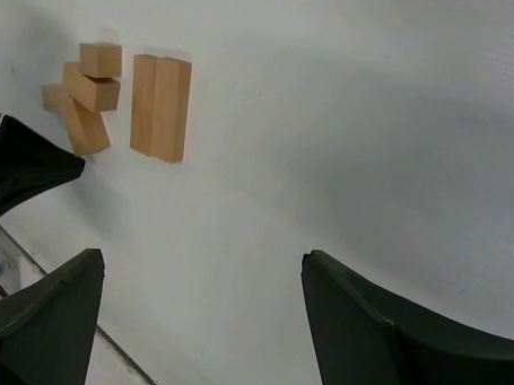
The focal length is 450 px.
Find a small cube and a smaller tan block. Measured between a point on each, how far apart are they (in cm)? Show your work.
Small cube: at (101, 59), depth ≈ 35.1 cm
Smaller tan block: at (85, 127), depth ≈ 39.3 cm
Difference in the image plane ≈ 5.3 cm
Depth difference = 39.3 - 35.1 = 4.2 cm
Straight-line distance = sqrt(difference in the image plane^2 + depth difference^2) = sqrt(5.3^2 + 4.2^2) = 6.8 cm
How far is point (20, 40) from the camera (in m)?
0.470
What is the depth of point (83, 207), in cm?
46.3
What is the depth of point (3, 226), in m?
0.620
